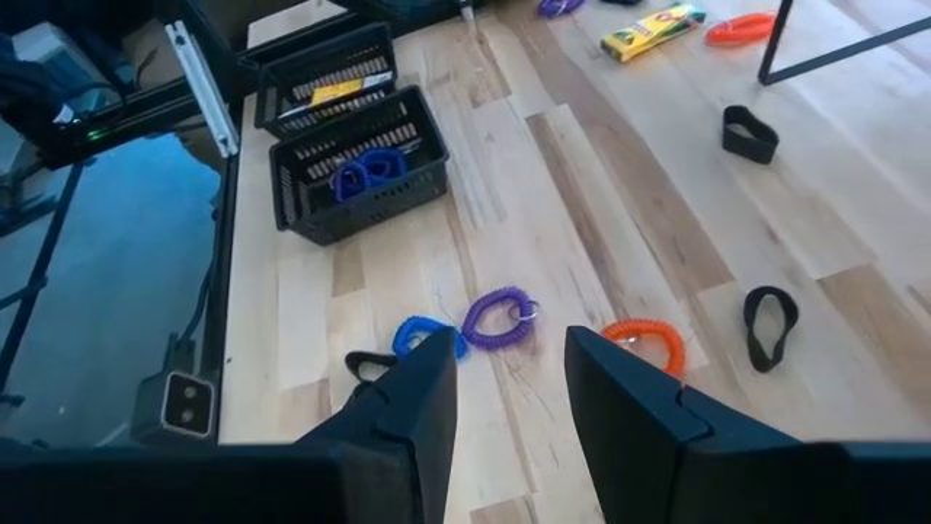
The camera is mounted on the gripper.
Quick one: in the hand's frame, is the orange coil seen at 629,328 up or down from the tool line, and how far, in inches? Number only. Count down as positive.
4.0

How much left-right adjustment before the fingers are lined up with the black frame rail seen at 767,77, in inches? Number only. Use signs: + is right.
9.8

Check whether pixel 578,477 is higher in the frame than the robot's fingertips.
no

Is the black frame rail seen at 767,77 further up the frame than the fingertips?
yes

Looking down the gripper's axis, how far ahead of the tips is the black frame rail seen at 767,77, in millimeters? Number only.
352

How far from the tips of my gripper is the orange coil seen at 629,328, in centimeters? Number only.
23.9

